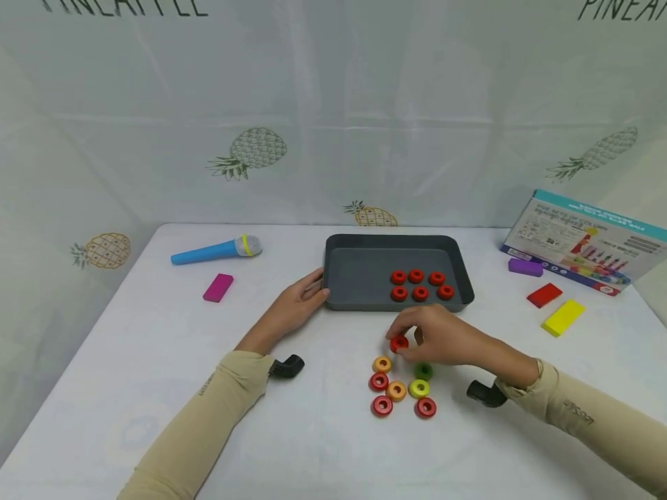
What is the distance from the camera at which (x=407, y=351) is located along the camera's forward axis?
0.42 meters

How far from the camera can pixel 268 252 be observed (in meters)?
0.67

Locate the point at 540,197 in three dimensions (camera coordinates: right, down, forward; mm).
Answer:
(370, -103, 545)

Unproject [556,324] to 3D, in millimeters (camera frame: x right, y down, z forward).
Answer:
(385, 144, 527)

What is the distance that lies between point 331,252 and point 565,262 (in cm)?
45.6

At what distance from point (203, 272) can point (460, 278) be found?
19.85 inches

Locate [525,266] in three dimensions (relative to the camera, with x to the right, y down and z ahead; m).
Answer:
(0.389, 0.036, 0.621)

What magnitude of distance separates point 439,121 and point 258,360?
0.48 m

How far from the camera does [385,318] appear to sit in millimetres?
564

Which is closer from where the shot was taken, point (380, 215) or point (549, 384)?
point (549, 384)

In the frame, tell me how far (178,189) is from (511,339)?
2.203 feet

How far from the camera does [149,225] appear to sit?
71.2 cm

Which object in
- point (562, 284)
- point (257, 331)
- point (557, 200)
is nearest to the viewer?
point (257, 331)

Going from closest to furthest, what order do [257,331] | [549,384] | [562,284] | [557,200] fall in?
[549,384] < [257,331] < [557,200] < [562,284]

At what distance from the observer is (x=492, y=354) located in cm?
36.6

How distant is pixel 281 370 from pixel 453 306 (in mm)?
325

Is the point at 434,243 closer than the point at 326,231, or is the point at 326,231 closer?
the point at 434,243

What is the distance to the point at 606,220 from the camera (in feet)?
1.62

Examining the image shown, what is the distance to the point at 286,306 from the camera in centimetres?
49.6

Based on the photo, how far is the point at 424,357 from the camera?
1.339 feet

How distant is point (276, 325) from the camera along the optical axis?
1.574 feet

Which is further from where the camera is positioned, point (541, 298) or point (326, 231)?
point (326, 231)

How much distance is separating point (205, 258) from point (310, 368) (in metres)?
0.33
